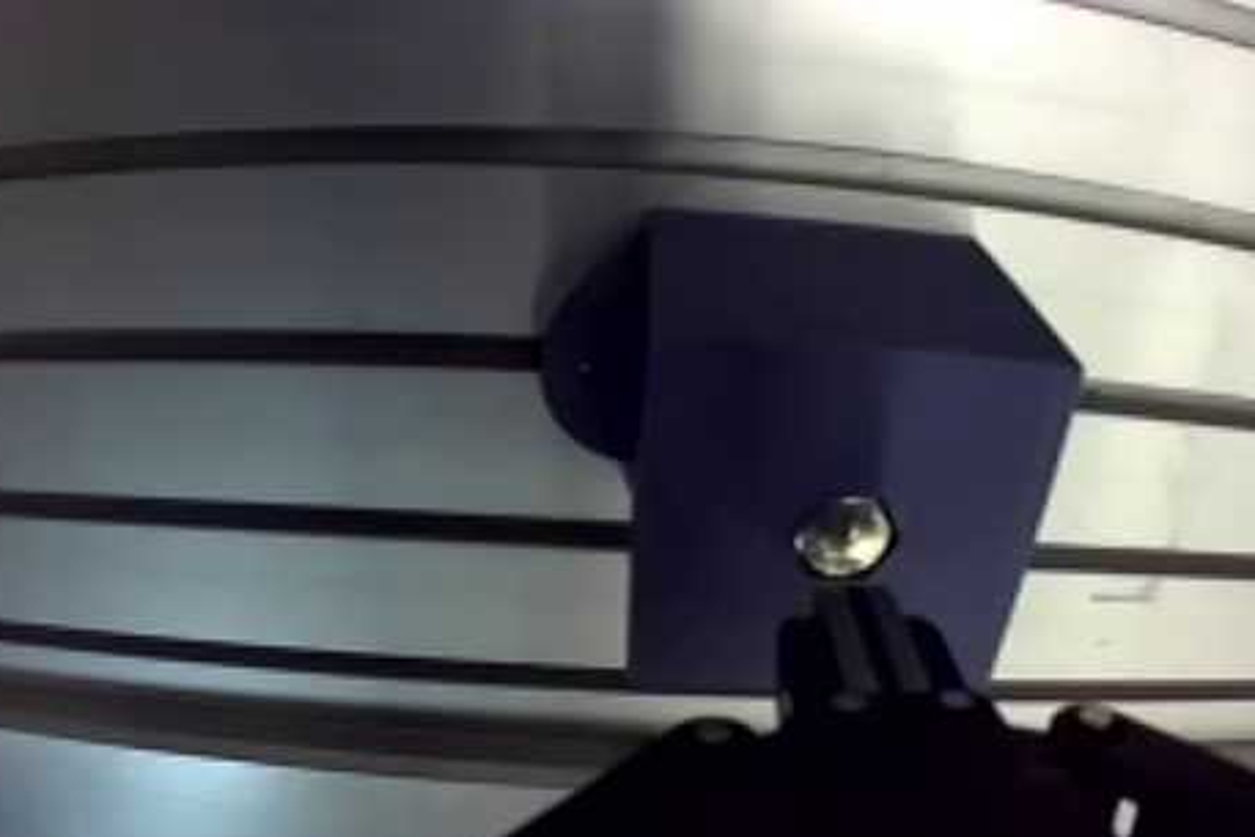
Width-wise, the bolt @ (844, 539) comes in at 0.7 inches.
